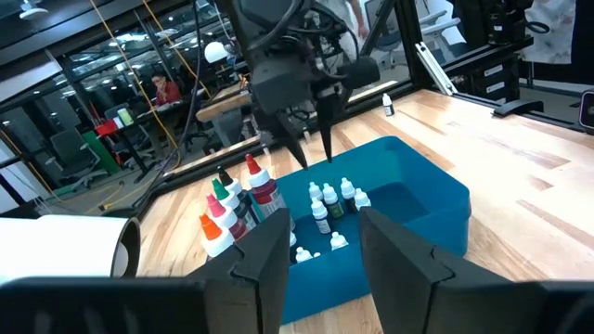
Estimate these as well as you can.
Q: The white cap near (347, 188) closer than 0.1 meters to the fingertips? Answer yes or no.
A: No
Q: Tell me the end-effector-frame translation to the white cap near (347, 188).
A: Right 0.052 meters, down 0.102 meters, forward 0.265 meters
